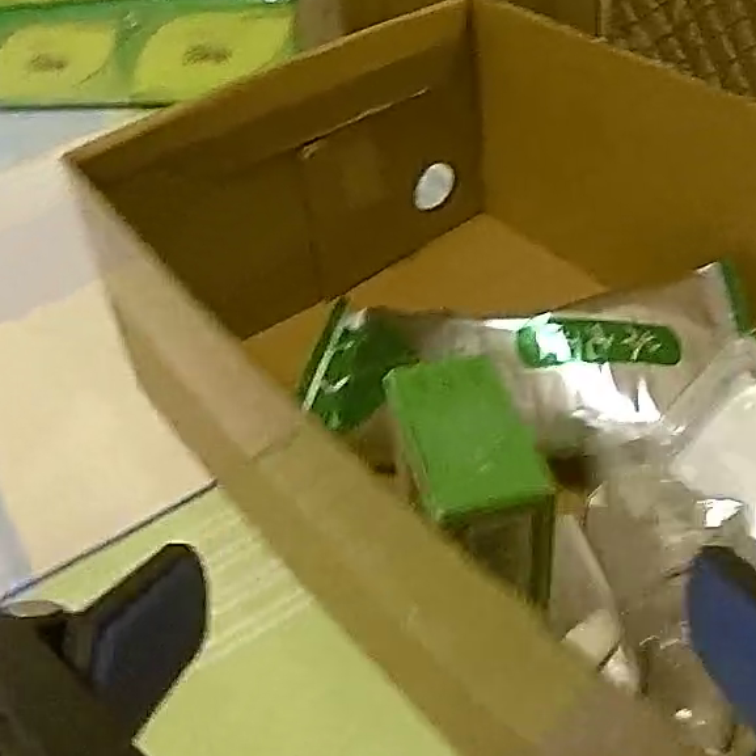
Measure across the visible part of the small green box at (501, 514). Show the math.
Real size ~ 7.2 cm
Edge pixels: (413, 364), (549, 596)
Apparent size = sqrt((549 - 413)**2 + (596 - 364)**2) = 269 px
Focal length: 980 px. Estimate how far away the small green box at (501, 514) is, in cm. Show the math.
Distance from the camera = focal length * real size / apparent size = 980 * 7.2 / 269 = 26.2 cm
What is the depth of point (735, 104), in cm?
35.4
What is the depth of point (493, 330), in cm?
37.0
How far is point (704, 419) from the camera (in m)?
0.335
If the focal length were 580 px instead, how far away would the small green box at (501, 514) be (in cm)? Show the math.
Distance from the camera = focal length * real size / apparent size = 580 * 7.2 / 269 = 15.5 cm
